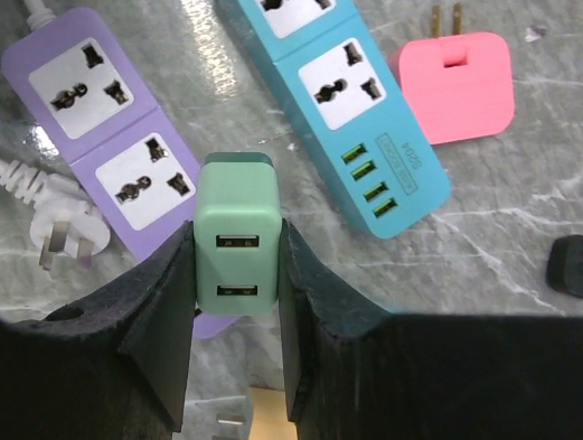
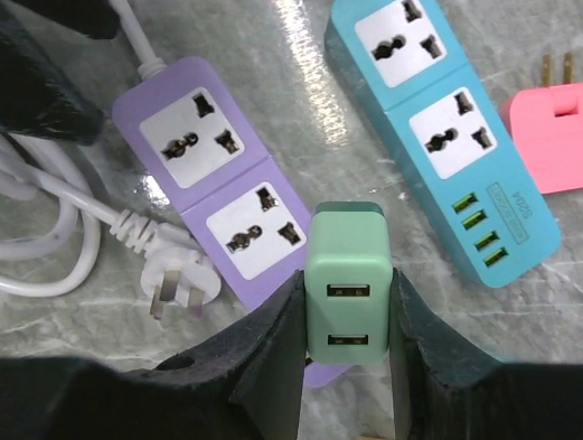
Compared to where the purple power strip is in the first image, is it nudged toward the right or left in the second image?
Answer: Right.
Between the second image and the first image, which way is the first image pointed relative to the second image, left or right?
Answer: Right.
